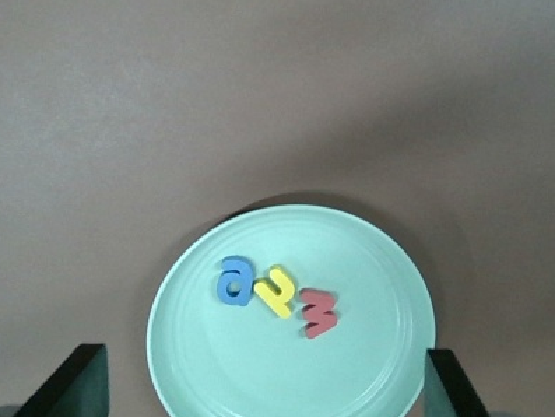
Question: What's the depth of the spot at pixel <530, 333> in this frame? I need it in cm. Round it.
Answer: Around 41 centimeters

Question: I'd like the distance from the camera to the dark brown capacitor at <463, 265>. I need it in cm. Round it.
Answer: No dark brown capacitor in view, so I can't say.

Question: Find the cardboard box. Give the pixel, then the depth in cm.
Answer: I don't see any cardboard box in this image.

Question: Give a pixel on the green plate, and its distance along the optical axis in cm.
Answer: <382, 391>, 41 centimeters

